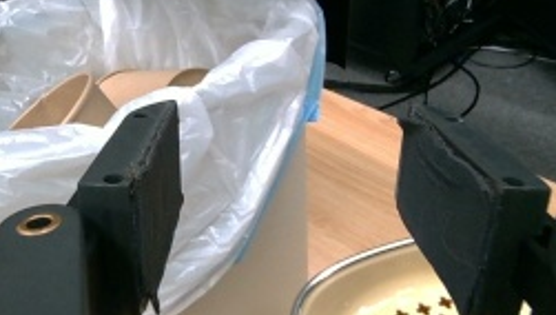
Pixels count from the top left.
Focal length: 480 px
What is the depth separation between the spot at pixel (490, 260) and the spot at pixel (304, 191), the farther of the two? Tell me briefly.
My estimate is 0.215 m.
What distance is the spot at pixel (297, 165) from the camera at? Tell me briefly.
0.267 m, roughly.
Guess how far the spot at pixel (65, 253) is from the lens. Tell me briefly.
0.061 m from the camera.
